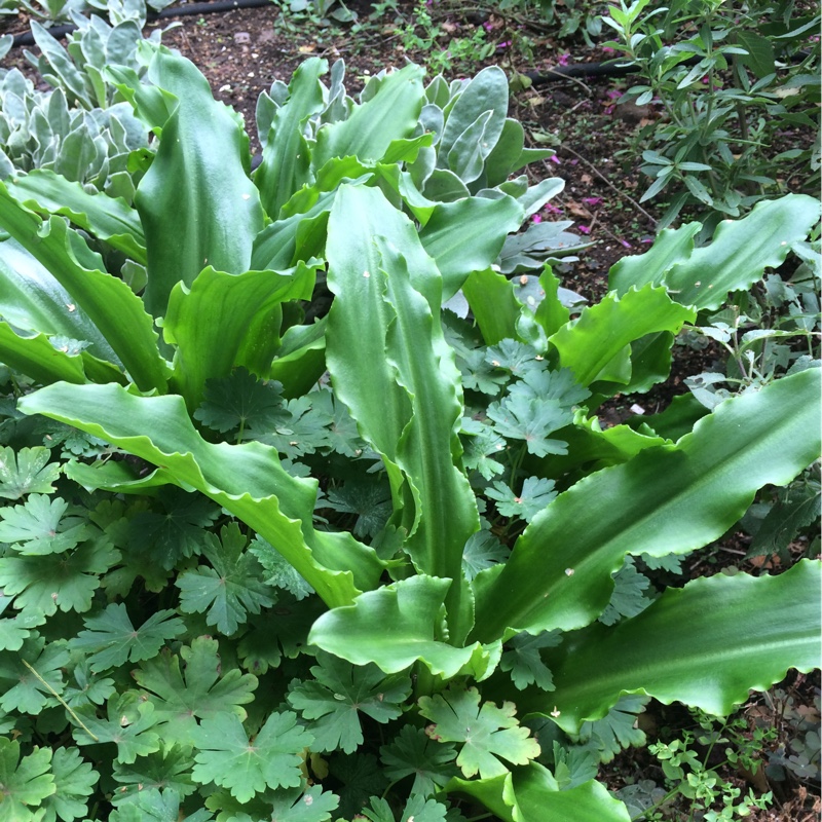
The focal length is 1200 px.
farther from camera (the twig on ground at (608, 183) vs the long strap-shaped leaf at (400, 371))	the twig on ground
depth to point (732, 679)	917 millimetres
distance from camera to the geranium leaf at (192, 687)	954 millimetres
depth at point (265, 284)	1019 millimetres
